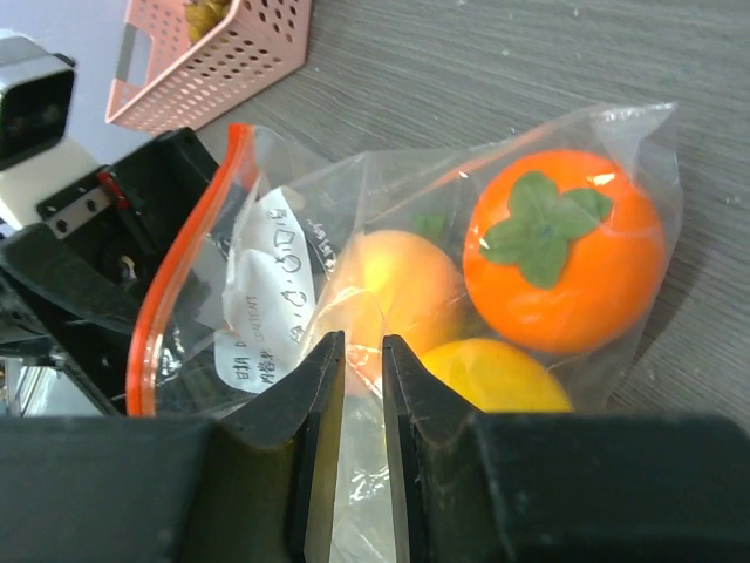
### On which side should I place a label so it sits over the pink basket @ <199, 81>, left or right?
Left.

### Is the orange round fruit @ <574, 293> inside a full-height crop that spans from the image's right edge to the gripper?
Yes.

